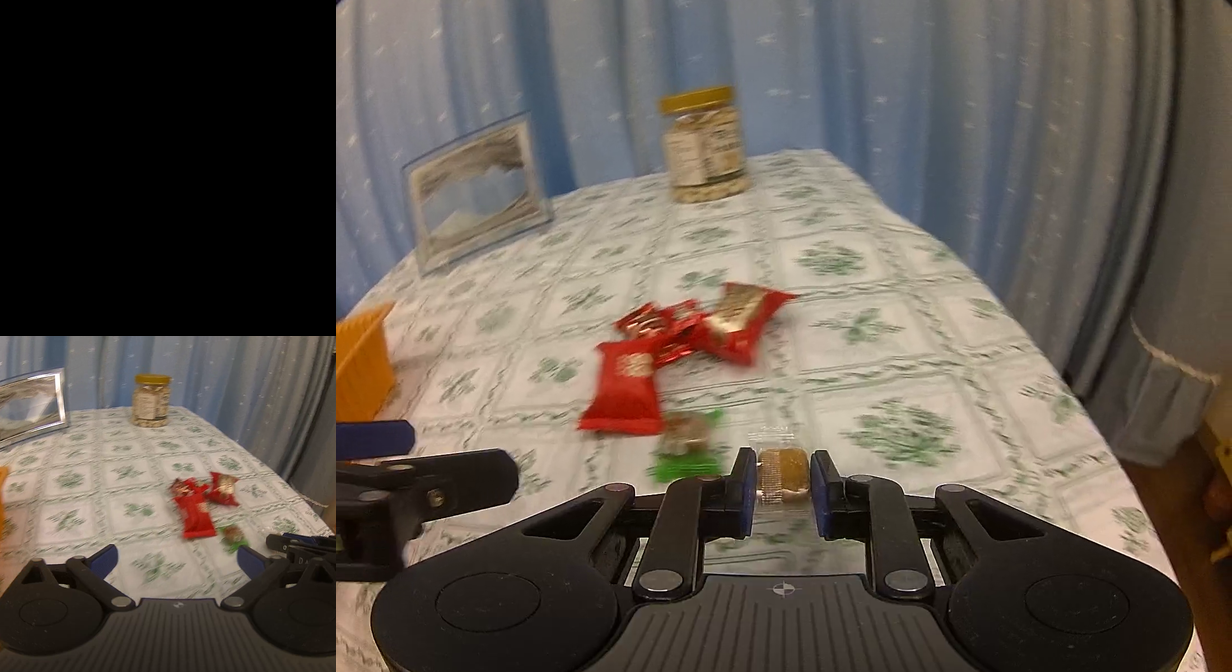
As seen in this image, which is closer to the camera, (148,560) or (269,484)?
(148,560)

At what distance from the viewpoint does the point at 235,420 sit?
836mm

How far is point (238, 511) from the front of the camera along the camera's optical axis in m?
0.273

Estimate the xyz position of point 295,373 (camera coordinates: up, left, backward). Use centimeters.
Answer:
(77.1, -74.3, -75.4)

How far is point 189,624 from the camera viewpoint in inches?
1.98

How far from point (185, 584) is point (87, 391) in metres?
0.677

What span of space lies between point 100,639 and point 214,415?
99.1 centimetres

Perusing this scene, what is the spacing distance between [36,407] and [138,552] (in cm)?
43.8

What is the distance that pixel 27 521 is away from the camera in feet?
0.694

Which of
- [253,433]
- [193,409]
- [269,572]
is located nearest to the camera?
[269,572]

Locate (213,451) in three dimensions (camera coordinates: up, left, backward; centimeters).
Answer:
(11.3, -9.8, -40.0)

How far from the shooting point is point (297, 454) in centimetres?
104.8

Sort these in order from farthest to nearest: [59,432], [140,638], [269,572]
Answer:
[59,432] > [269,572] > [140,638]

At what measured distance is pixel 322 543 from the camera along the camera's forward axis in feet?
0.515

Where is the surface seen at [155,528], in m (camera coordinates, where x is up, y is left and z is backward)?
(-0.030, 0.015, -0.235)

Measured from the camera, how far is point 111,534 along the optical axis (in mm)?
220

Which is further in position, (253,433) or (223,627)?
(253,433)

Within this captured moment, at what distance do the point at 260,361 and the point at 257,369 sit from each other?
2.11 inches

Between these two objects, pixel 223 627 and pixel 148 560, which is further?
pixel 148 560

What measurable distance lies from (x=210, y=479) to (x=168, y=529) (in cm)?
14.0

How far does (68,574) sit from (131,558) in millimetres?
118

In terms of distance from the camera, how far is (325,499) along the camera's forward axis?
0.986 meters

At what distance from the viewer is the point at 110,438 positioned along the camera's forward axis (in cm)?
40.6
